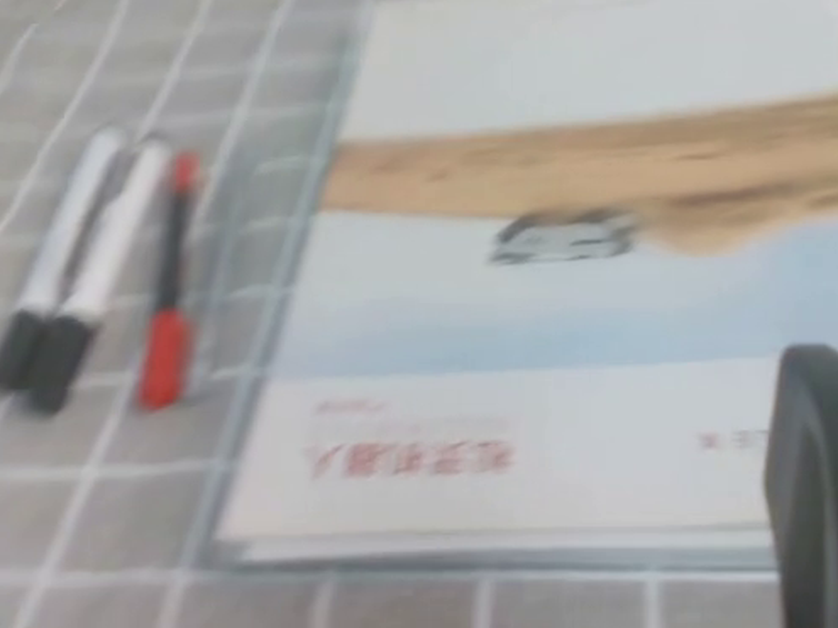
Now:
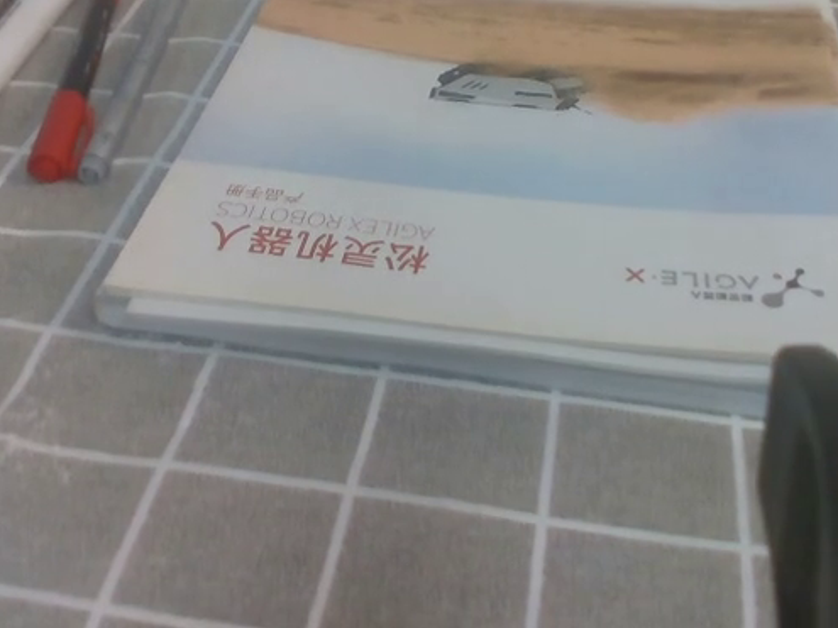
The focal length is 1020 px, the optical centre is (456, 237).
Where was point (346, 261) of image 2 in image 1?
[434, 470]
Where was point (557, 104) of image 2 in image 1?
[614, 248]
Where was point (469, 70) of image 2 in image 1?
[525, 223]
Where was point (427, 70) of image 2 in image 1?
[485, 230]
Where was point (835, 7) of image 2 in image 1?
out of view
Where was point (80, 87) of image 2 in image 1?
[171, 301]
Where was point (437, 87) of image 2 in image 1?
[497, 249]
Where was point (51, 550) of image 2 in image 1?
out of view
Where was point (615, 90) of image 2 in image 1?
[668, 223]
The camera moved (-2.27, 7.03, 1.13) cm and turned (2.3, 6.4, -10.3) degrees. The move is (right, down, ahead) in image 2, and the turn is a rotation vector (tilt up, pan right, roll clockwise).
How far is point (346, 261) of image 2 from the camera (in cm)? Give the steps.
In image 1: (434, 470)
Lens distortion: small
With the camera's turn undone = (434, 470) rotated by (-2.3, -6.4, 10.3) degrees = (273, 498)
Shift in y = 498 - 261 = 237 px
Pixels from centre = 498 - 237 = 261 px
Depth = (focal length * move down - pixels from centre * move ahead) / shift = (1020 * 7.03 - 261 * 1.13) / 237 = (7170.6 - 294.93) / 237 = 6875.67 / 237 = 29.0 cm
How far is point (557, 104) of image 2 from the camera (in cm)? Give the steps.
In image 1: (614, 248)
Lens distortion: small
With the camera's turn undone = (614, 248) rotated by (-2.3, -6.4, 10.3) degrees = (491, 306)
Shift in y = 306 - 104 = 202 px
Pixels from centre = 306 - 237 = 69 px
Depth = (focal length * move down - pixels from centre * move ahead) / shift = (1020 * 7.03 - 69 * 1.13) / 202 = (7170.6 - 77.97) / 202 = 7092.63 / 202 = 35.1 cm
